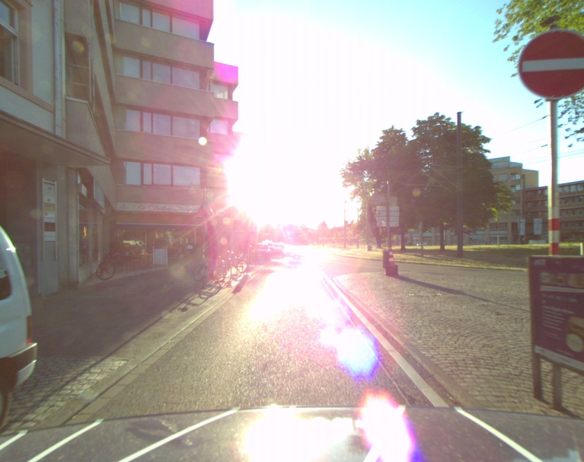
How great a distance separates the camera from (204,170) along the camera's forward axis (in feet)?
85.9

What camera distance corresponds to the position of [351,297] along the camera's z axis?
919cm

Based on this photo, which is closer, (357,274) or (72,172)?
(72,172)

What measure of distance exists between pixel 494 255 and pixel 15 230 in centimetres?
2739

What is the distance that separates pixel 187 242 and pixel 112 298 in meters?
22.3

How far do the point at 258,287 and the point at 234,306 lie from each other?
10.7 feet

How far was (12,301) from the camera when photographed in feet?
8.97

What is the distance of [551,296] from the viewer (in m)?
2.59

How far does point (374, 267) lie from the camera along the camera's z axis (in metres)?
18.4

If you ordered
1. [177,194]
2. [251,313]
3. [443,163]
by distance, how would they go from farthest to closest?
[443,163] → [177,194] → [251,313]

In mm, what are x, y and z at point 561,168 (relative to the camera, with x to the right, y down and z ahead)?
(2164, -492, 2586)

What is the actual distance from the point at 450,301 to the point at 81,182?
1193cm

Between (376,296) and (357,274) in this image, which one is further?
(357,274)

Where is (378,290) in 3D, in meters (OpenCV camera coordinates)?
(2.74, 1.88, 9.99)

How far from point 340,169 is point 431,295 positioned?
145 feet

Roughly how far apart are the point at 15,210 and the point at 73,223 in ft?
5.10

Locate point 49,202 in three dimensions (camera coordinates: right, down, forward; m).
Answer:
(-6.51, -0.74, 8.76)

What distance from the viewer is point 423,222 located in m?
33.3

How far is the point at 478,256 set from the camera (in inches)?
971

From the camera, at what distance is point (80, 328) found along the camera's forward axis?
20.3 ft

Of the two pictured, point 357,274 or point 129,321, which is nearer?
point 129,321

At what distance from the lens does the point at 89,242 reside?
12.4 m

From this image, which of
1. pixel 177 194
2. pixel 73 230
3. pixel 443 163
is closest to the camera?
pixel 73 230
